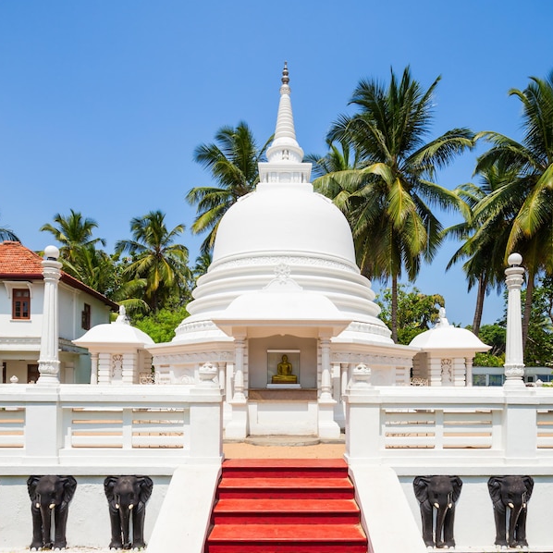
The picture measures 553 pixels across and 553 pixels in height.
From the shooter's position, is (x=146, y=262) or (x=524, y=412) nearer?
(x=524, y=412)

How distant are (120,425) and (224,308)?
8474 mm

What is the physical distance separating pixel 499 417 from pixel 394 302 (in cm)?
1654

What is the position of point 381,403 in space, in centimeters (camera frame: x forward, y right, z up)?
(949, 191, -232)

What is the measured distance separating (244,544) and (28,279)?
2527 cm

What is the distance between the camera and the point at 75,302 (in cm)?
3334

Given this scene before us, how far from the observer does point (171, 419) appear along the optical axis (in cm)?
974

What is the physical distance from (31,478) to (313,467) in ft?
16.1

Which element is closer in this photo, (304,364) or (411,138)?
(304,364)

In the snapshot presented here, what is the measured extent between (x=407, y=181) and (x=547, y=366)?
57.5 feet

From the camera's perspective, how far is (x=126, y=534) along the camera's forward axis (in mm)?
8861

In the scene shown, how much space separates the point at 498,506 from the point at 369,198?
21371 mm

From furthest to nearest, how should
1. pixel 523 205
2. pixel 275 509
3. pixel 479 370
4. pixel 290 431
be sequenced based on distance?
pixel 479 370, pixel 523 205, pixel 290 431, pixel 275 509

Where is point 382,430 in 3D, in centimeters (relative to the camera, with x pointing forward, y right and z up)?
(955, 194, -282)

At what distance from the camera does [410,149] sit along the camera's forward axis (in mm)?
29018

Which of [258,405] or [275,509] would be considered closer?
[275,509]

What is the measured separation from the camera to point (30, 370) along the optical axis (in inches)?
1220

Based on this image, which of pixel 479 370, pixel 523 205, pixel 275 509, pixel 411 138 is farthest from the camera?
pixel 479 370

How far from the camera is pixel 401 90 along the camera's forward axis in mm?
28435

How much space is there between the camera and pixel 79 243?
4410cm

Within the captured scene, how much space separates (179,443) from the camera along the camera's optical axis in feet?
31.0

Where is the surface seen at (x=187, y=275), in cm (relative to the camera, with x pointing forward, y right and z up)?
(4659, -798, 12)

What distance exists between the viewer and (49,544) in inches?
349
